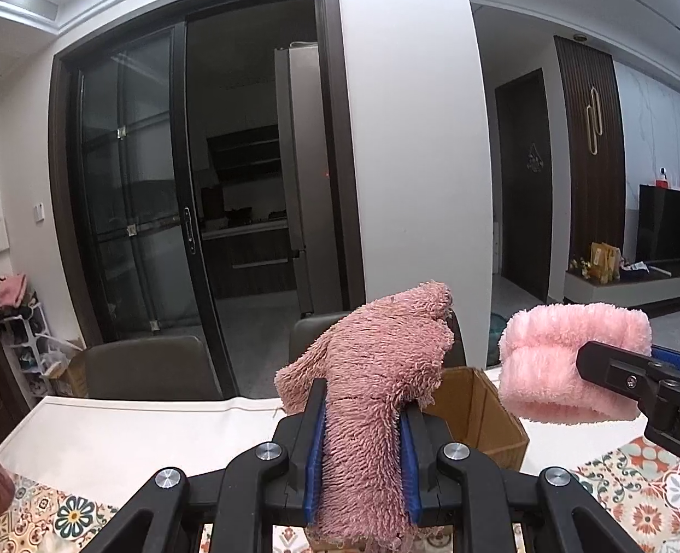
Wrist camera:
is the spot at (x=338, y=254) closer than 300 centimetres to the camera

Yes.

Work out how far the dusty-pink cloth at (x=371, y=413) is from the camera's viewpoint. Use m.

0.089 metres.

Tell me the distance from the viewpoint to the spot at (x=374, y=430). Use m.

0.086 metres.

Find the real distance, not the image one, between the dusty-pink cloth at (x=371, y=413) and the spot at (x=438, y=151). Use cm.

137.2 centimetres.

